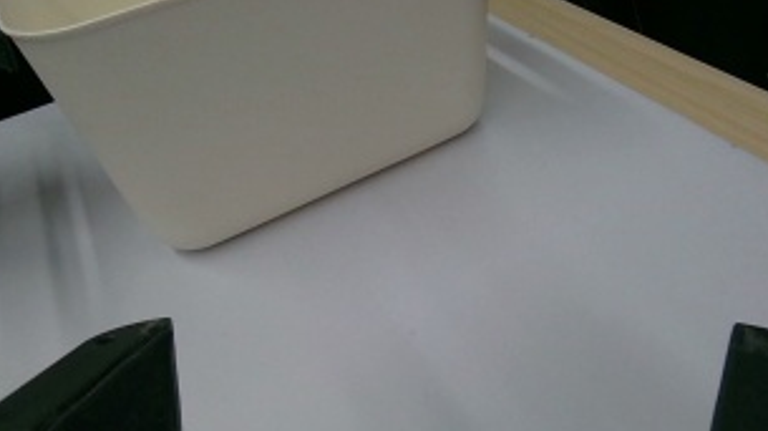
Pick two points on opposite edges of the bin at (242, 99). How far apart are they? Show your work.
Actual span: about 24.0 cm
Edge pixels: (69, 120), (474, 120)
Span in the image = 474 - 69 = 405 px
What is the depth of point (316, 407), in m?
0.268
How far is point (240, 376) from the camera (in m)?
0.285
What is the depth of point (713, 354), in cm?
25.8
